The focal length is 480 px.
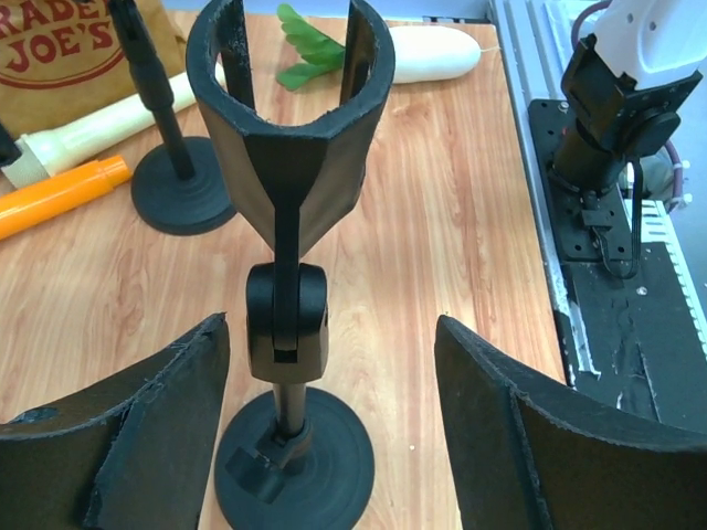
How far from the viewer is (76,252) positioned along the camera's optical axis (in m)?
0.418

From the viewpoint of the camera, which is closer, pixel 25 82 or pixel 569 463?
pixel 569 463

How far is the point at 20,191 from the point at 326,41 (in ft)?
1.091

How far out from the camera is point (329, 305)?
410 mm

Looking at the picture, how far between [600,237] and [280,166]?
0.429m

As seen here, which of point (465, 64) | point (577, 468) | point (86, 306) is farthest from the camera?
point (465, 64)

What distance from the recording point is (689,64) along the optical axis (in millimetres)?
336

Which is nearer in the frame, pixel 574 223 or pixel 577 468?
pixel 577 468

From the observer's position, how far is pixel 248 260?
0.425 metres

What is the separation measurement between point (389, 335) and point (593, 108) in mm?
244

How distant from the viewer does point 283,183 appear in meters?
0.090

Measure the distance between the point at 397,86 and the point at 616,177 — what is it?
0.810 ft

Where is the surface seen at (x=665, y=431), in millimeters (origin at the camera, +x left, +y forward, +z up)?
(-46, 71, -24)

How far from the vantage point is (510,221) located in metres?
0.464

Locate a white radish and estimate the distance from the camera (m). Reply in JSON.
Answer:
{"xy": [429, 52], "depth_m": 0.514}

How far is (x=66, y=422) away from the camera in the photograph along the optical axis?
6.7cm

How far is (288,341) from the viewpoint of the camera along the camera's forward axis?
0.117 metres

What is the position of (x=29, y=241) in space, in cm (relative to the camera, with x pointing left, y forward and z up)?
(29.4, 41.9, 2.2)
